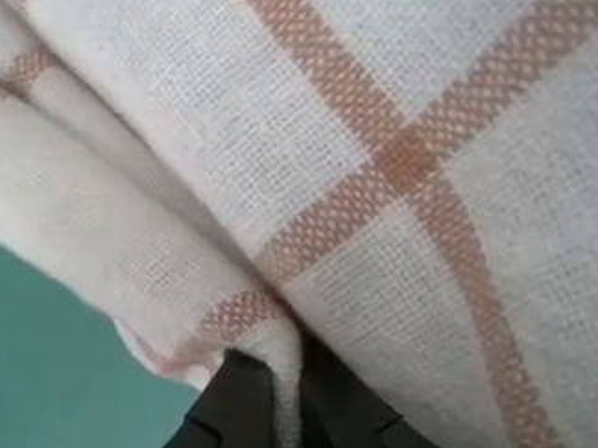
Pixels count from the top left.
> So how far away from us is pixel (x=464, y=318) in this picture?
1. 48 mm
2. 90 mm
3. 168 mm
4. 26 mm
2
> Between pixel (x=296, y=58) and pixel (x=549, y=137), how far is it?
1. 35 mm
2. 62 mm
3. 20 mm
1
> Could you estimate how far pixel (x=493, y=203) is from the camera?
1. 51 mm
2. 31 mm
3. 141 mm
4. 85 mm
4
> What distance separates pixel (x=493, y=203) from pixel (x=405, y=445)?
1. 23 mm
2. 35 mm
2
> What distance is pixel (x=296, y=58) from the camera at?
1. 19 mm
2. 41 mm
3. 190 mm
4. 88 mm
4
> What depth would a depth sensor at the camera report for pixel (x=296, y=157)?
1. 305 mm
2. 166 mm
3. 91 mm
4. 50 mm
3
